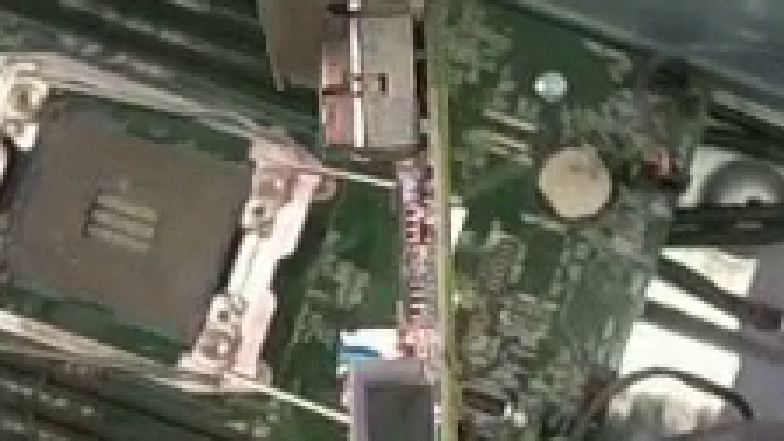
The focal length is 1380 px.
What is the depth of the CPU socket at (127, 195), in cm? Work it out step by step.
True size ~ 7.5 cm
Opposite edges: (76, 351), (163, 89)
Size in the image = sqrt((163 - 76)**2 + (351 - 89)**2) = 276 px
Depth = focal length * true size / size in the image = 1380 * 7.5 / 276 = 37.5 cm
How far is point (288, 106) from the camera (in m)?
0.375
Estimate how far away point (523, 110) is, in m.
0.380
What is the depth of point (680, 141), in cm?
38.2
